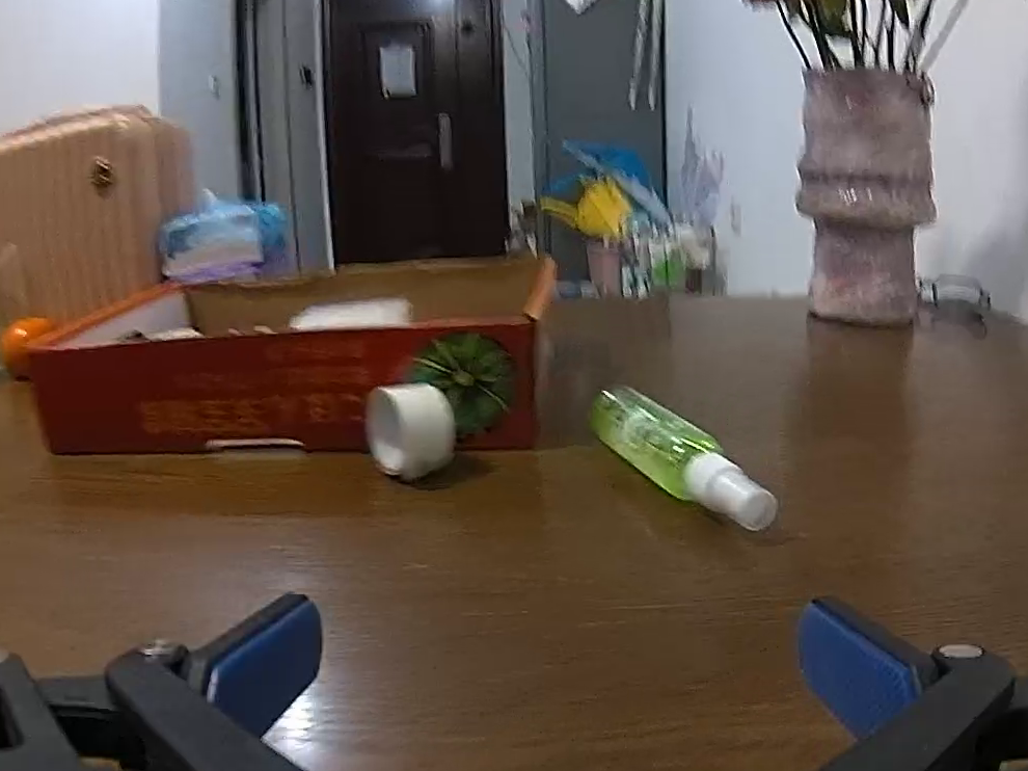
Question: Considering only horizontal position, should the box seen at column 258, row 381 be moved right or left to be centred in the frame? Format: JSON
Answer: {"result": "right"}

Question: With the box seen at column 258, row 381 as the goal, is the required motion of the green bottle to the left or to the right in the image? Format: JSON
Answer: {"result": "left"}

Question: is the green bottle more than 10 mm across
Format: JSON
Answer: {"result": true}

